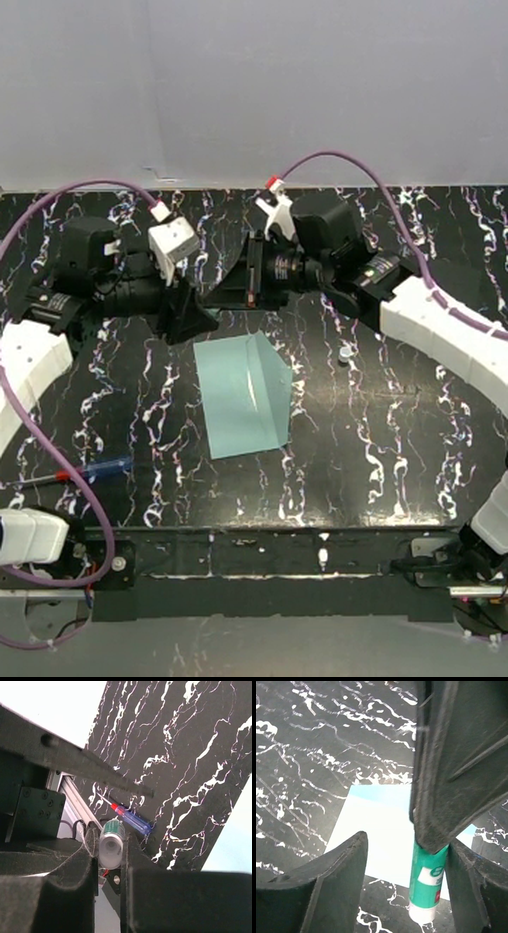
Query: Is it the spot at (260,803) or the spot at (336,869) that's farther from the camera?
Result: the spot at (260,803)
Query: Judging by depth only, is the glue stick located at (428,883) nearer to the viewer than the spot at (489,693)? Return a boolean.
Result: false
Query: Is the spot at (322,905) nearer to the camera than the spot at (351,890), or the other way round?
Result: the spot at (322,905)
Query: Report the depth value at the spot at (504,711). (in cm)
Result: 8.7 centimetres
Query: In this picture, how far from the camera is the spot at (422,712)? (in cm)
Result: 10.0 centimetres
Query: Let me check the distance from the glue stick located at (428,883) to the spot at (351,890). (in cm)
Result: 4.1 centimetres
